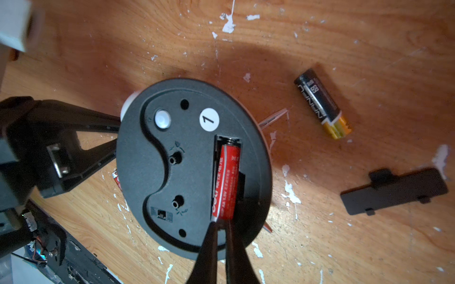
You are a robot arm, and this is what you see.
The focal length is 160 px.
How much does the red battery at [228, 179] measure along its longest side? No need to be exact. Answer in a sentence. Taking its longest dimension, the red battery at [228, 179] measures about 4cm.
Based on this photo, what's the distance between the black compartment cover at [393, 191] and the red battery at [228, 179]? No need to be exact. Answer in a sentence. Going straight from the black compartment cover at [393, 191] to the red battery at [228, 179] covers 12cm.
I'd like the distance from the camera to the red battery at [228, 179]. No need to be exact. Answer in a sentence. The red battery at [228, 179] lies at roughly 9cm from the camera.
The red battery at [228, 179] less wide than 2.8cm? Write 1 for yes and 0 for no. 1
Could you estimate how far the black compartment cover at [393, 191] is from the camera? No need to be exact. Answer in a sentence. The z-distance from the camera to the black compartment cover at [393, 191] is 11cm.
